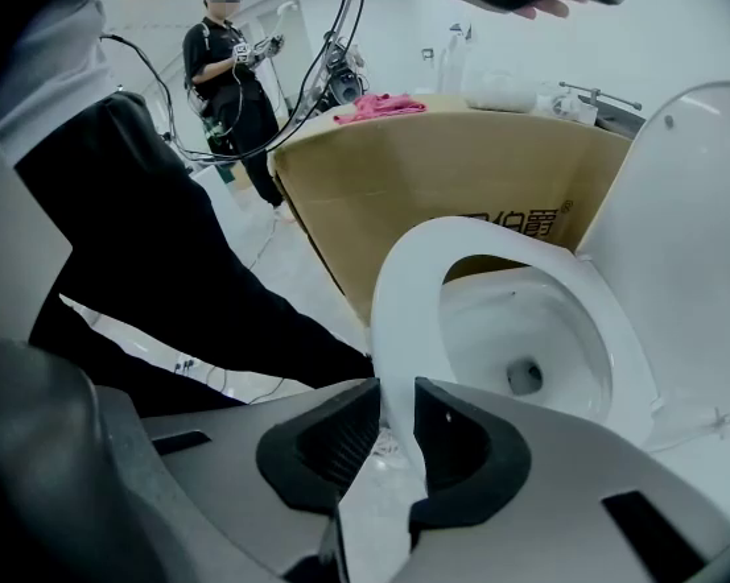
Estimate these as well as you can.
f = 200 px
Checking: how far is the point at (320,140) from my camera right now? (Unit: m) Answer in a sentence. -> The z-distance from the camera to the point at (320,140) is 0.251 m.
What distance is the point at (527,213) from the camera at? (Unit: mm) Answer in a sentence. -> In this image, the depth of the point at (527,213) is roughly 316 mm.
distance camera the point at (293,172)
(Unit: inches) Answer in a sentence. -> The point at (293,172) has a depth from the camera of 11.6 in.
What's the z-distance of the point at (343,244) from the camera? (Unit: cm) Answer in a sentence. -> The camera sees the point at (343,244) at a depth of 42.5 cm.
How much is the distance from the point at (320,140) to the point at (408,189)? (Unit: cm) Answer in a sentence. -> The point at (408,189) lies at a distance from the point at (320,140) of about 16.3 cm.
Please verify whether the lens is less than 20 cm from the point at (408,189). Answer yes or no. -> No
